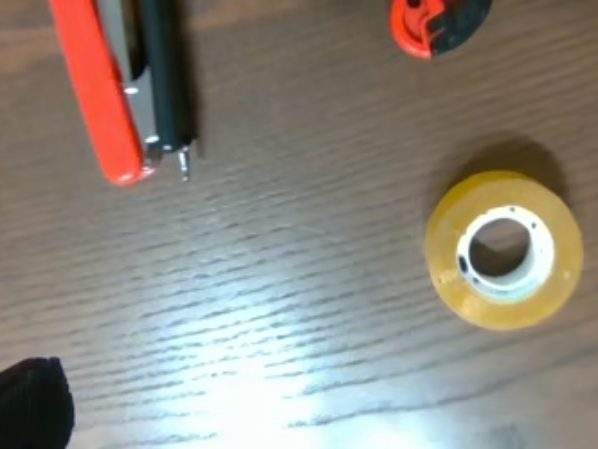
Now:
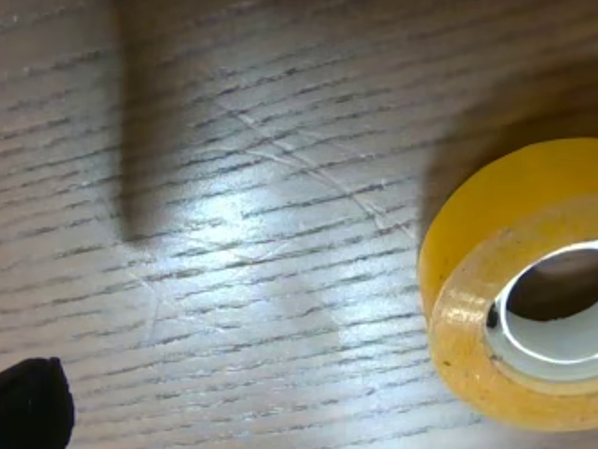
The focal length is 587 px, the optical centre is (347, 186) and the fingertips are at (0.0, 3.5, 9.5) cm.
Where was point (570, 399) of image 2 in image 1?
[507, 307]
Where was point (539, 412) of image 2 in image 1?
[492, 316]
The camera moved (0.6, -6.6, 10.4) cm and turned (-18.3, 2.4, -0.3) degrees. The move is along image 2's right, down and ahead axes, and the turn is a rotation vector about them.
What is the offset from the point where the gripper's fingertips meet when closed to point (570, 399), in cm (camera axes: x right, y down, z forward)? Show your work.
Same point in image 1: (507, 307)
Lens distortion: small
Without the rotation = (507, 307) rotated by (18.3, -2.4, 0.3) degrees = (479, 118)
Parallax in y = 118 - 399 = -281 px
Pixels from centre = 118 - 186 = -68 px
Depth = (focal length × move down - pixels from centre × move ahead) / parallax = (587 × (-6.6) - (-68) × 10.4) / (-281) = (-3874.2 - (-707.2)) / (-281) = -3167 / (-281) = 11.3 cm
Right of the camera = (x - centre x) × depth / focal length = (570 - 347) × 11.3 / 587 = 4.3 cm
Down from the camera = (y - centre y) × depth / focal length = (399 - 186) × 11.3 / 587 = 4.1 cm
Offset = (right, down, depth) - fingertips = (4.3, 4.1, 11.3) - (0.0, 3.5, 9.5) = (4.3, 0.6, 1.8) cm
Between the fingers? maybe
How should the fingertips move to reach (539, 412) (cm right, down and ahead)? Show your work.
Same point in image 1: (492, 316)
Lens distortion: small
Without the rotation = (492, 316) rotated by (18.3, -2.4, 0.3) degrees = (463, 127)
Parallax in y = 127 - 412 = -285 px
Pixels from centre = 127 - 186 = -59 px
Depth = (focal length × move down - pixels from centre × move ahead) / parallax = (587 × (-6.6) - (-59) × 10.4) / (-285) = (-3874.2 - (-613.6)) / (-285) = -3260.6 / (-285) = 11.4 cm
Right of the camera = (x - centre x) × depth / focal length = (539 - 347) × 11.4 / 587 = 3.7 cm
Down from the camera = (y - centre y) × depth / focal length = (412 - 186) × 11.4 / 587 = 4.4 cm
Offset = (right, down, depth) - fingertips = (3.7, 4.4, 11.4) - (0.0, 3.5, 9.5) = (3.7, 0.9, 1.9) cm
Between the fingers? maybe
